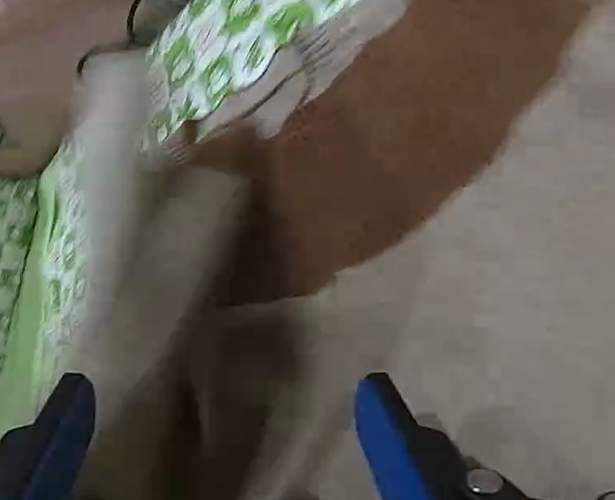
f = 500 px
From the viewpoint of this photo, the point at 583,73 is 0.14 meters away.
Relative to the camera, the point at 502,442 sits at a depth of 0.14 meters.
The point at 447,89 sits 0.19 meters from the camera.
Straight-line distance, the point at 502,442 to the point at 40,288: 0.63 meters.
